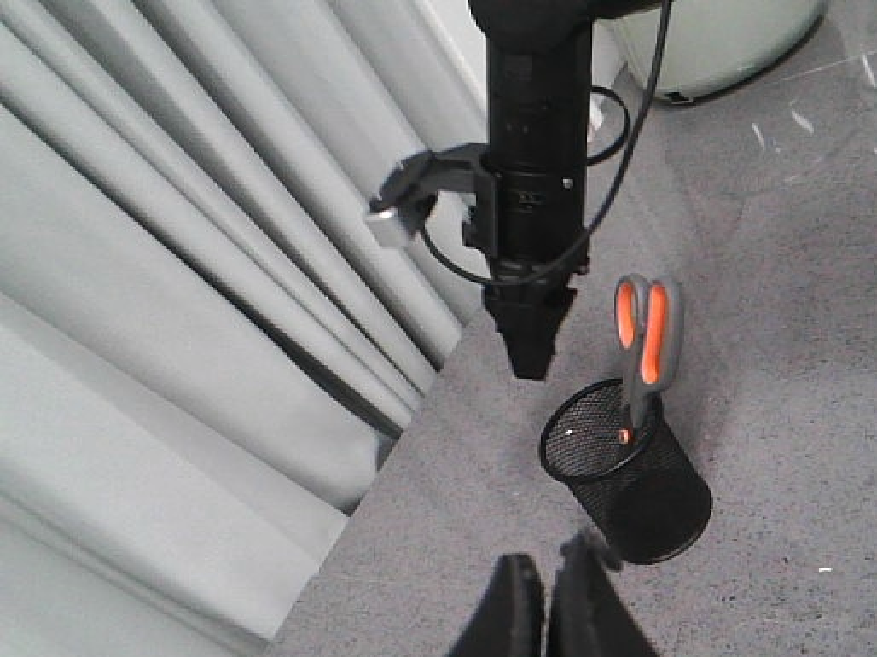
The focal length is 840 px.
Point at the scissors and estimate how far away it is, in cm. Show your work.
Location: (645, 308)
Endpoints: (623, 360), (678, 360)
Size in pixels = 678 − 623 = 55 px
Physical size ≈ 3.7 cm
Depth = focal length × physical size / size in pixels = 840 × 3.7 / 55 = 56.5 cm
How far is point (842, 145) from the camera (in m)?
0.816
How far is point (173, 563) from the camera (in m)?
0.650
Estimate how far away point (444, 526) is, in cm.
70.7
